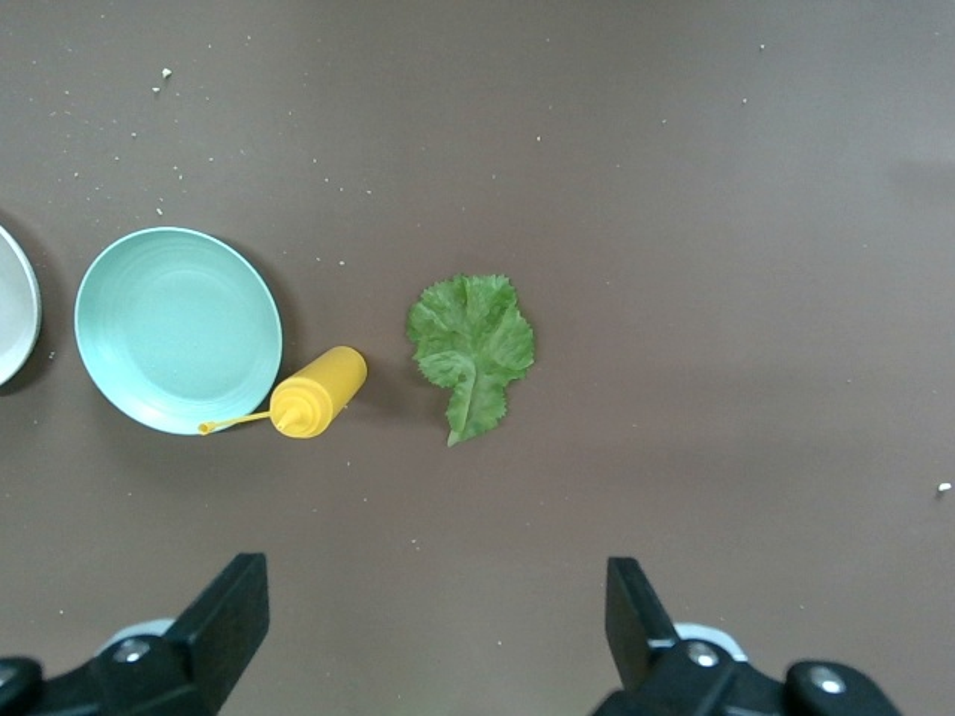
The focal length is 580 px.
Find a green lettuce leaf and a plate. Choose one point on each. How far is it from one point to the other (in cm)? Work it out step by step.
Green lettuce leaf: at (469, 331), depth ≈ 54.7 cm
Plate: at (176, 313), depth ≈ 55.5 cm
Difference across the image ≈ 28.4 cm
Depth difference = 55.5 - 54.7 = 0.8 cm
Straight-line distance = sqrt(difference across the image^2 + depth difference^2) = sqrt(28.4^2 + 0.8^2) = 28.4 cm
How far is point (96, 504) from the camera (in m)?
0.60
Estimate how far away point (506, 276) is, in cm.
54.6
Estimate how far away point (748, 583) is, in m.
0.60
